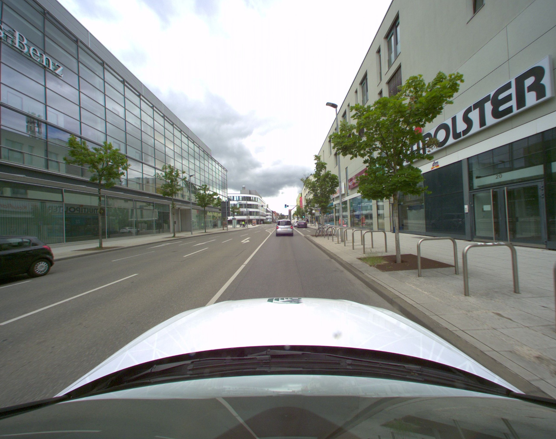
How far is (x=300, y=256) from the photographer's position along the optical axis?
28.3 ft

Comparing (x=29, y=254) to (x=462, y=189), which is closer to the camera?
(x=29, y=254)

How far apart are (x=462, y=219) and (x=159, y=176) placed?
25.9 m

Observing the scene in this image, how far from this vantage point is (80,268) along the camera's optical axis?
8.61m

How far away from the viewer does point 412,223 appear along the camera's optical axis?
47.0 feet

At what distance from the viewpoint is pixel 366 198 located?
6.28 meters

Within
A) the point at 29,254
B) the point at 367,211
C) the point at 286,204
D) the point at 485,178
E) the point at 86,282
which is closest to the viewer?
the point at 86,282

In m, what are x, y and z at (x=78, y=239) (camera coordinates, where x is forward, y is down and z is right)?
(17.06, 1.62, -16.06)

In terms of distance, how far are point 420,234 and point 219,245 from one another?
12.7 meters

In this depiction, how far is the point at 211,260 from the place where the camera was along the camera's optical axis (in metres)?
8.41

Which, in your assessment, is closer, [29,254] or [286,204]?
[29,254]

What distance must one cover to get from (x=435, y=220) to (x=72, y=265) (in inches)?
703

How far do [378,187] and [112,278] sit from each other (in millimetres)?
8488

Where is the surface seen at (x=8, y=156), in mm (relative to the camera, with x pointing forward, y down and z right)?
(14545, -4237, -18375)

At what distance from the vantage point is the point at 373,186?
6.25 m

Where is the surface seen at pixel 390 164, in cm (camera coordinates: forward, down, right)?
(624, -165, 339)

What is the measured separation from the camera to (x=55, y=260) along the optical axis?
7.67 metres

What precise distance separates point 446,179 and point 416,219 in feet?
13.6

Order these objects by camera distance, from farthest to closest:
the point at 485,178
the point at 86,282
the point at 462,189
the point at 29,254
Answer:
the point at 462,189
the point at 485,178
the point at 29,254
the point at 86,282

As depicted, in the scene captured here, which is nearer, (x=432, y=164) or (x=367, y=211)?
(x=432, y=164)

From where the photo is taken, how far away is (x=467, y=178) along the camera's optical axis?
9.21 meters

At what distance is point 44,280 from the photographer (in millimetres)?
6546

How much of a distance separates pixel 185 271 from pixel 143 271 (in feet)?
5.28
